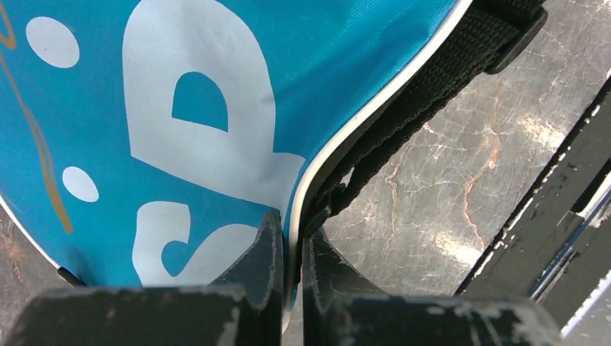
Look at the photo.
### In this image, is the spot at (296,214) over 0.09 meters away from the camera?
Yes.

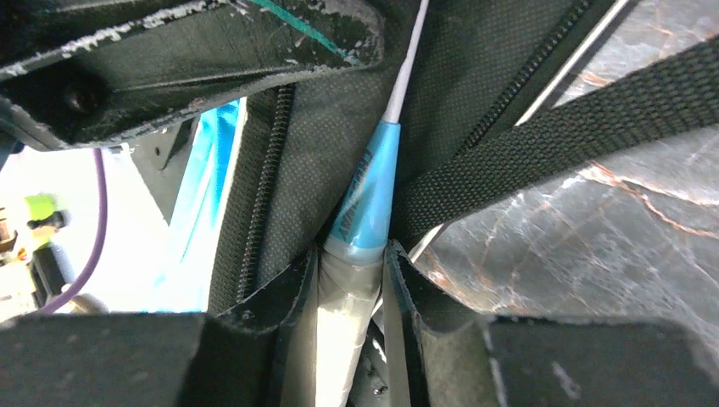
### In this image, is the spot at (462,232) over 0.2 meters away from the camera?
No.

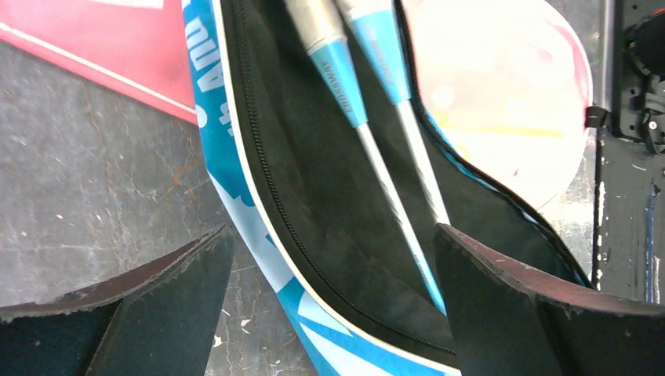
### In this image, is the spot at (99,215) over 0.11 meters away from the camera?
Yes.

